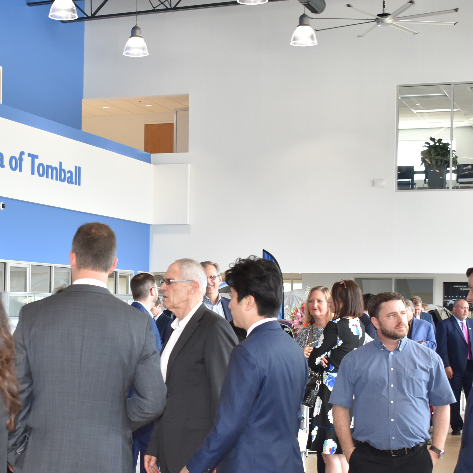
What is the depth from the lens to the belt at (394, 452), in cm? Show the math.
Edge pixels: (354, 444), (426, 446)
Real size across the line of sight: about 33.7 cm
Size in the image = sqrt((426 - 354)^2 + (446 - 444)^2) = 72 px
Focal length: about 1230 px
Distance from the camera = focal length * real size / size in the image = 1230 * 33.7 / 72 = 575.7 cm
